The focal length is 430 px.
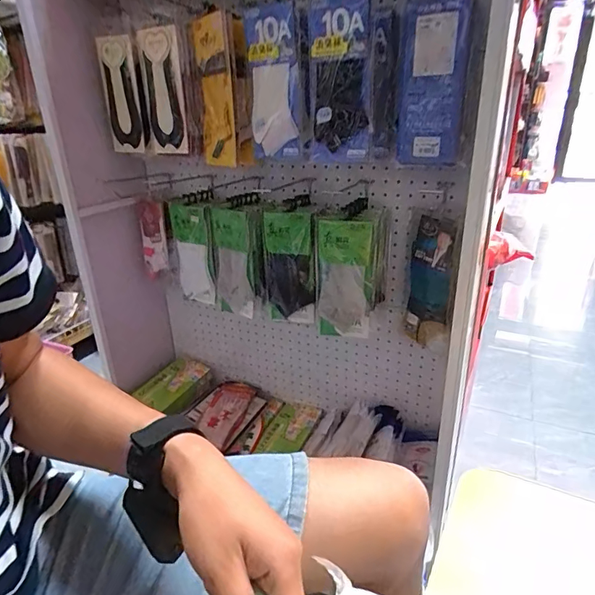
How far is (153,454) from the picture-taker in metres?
0.32

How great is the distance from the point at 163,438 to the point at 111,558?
176 mm

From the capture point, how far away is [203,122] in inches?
33.94

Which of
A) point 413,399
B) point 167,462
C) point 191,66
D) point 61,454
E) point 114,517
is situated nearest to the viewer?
point 167,462

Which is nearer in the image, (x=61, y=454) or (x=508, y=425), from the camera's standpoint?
(x=61, y=454)

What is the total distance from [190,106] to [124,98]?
17.3 centimetres

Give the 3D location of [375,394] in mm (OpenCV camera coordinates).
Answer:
(191, 239, 1049)

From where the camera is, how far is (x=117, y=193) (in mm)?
949

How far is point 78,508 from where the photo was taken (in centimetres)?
43.2

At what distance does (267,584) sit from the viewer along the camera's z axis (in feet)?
0.88

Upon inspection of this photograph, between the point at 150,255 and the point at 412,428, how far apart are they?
775 millimetres

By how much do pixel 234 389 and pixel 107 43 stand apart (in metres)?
0.88

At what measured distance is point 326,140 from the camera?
721 mm

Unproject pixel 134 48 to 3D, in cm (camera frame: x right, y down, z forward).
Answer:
(-33.5, -51.5, 88.3)

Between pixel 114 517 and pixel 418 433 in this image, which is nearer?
pixel 114 517

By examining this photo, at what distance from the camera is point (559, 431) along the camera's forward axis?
1.38 m

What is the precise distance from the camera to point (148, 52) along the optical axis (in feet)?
2.82

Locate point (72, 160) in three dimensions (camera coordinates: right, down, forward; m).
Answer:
(-0.483, -0.294, 0.916)

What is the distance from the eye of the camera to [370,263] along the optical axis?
81.7 cm

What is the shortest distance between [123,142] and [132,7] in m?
0.26

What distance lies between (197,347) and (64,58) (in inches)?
30.15

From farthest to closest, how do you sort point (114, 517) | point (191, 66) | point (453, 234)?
1. point (191, 66)
2. point (453, 234)
3. point (114, 517)
